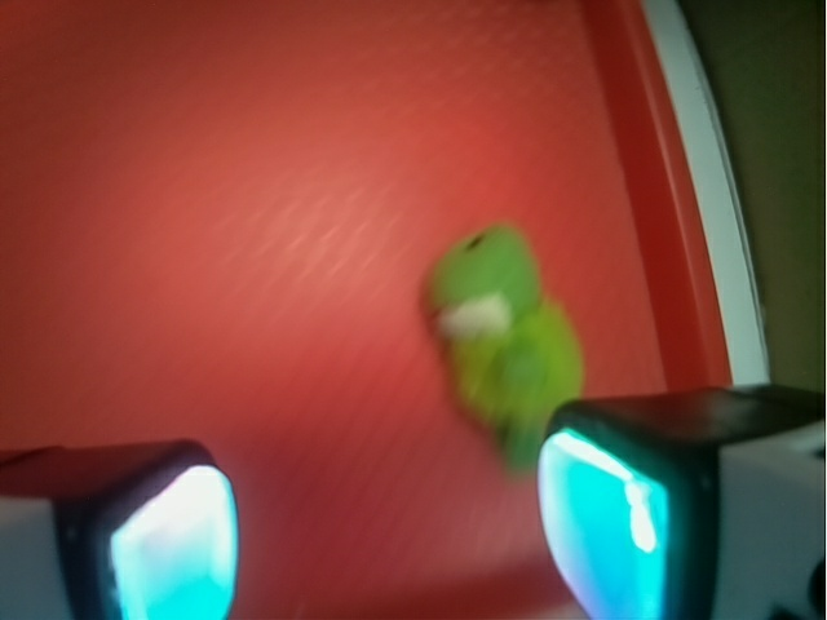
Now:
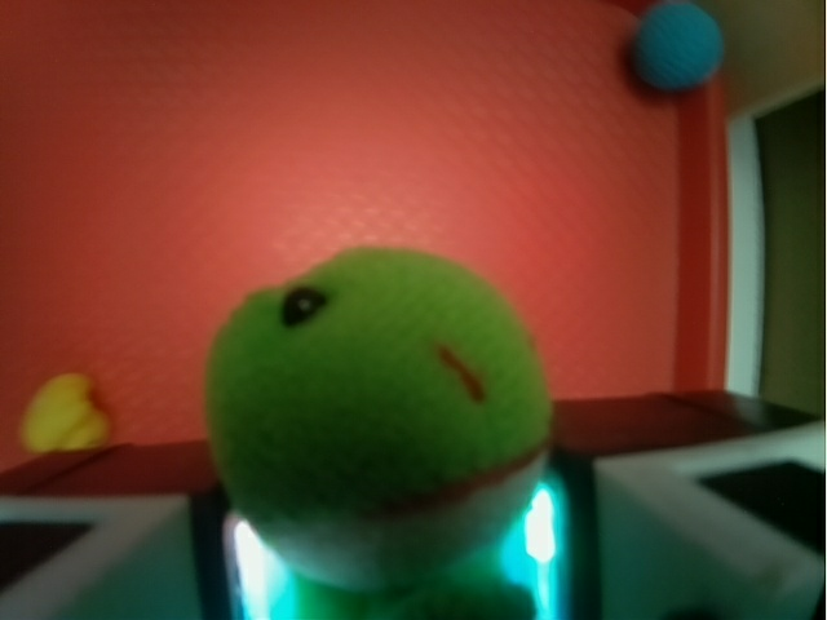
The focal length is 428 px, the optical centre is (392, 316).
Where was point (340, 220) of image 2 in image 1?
[171, 228]
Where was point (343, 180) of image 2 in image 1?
[160, 178]
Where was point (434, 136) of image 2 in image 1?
[258, 88]
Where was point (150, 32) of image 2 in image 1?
out of view
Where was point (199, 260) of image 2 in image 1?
[23, 330]
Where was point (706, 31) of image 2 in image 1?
out of view
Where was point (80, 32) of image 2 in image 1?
out of view
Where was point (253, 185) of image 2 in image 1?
[56, 219]
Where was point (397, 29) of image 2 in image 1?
out of view
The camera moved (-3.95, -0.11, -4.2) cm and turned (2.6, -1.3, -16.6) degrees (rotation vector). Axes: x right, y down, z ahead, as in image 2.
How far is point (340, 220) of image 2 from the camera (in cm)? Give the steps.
Match in image 1: (171, 228)
Lens distortion: small
Without the rotation = (171, 228) rotated by (-2.6, 1.3, 16.6) degrees = (216, 192)
Disparity in x = 216 − 340 = -124 px
Pixels from centre = 216 − 392 = -176 px
Depth = (focal length × move right − pixels from centre × move ahead) / disparity = (428 × (-3.95) − (-176) × (-4.2)) / (-124) = (-1690.6 − 739.2) / (-124) = -2429.8 / (-124) = 19.6 cm
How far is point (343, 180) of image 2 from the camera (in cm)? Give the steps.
Match in image 1: (160, 178)
Lens distortion: small
Without the rotation = (160, 178) rotated by (-2.6, 1.3, 16.6) degrees = (221, 143)
Disparity in x = 221 − 343 = -122 px
Pixels from centre = 221 − 392 = -171 px
Depth = (focal length × move right − pixels from centre × move ahead) / disparity = (428 × (-3.95) − (-171) × (-4.2)) / (-122) = (-1690.6 − 718.2) / (-122) = -2408.8 / (-122) = 19.7 cm
